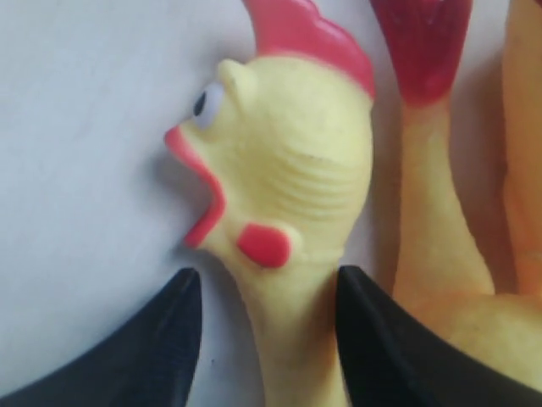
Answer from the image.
Expressed in the hand's own frame, the displacement to the chicken at (277,135) is 0.2 centimeters to the right, 4.8 centimeters up and 0.3 centimeters back.
